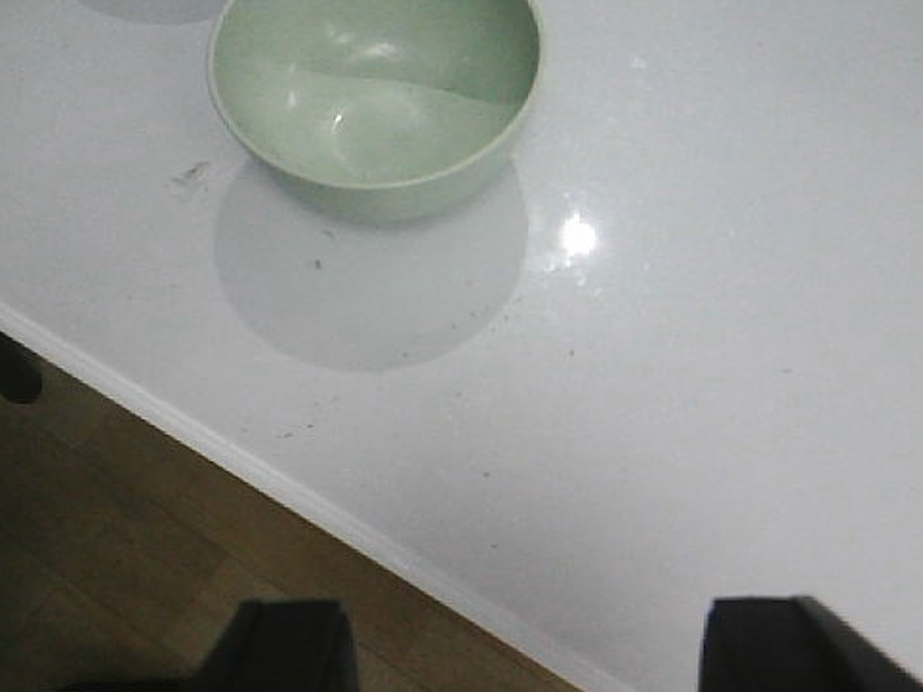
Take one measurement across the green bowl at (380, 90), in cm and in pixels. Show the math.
Physical size ~ 12.6 cm
Opposite edges: (216, 101), (529, 101)
Apparent size = 529 - 216 = 313 px
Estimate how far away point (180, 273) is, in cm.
40.3
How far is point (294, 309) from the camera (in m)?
0.397
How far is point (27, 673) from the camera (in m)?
1.105
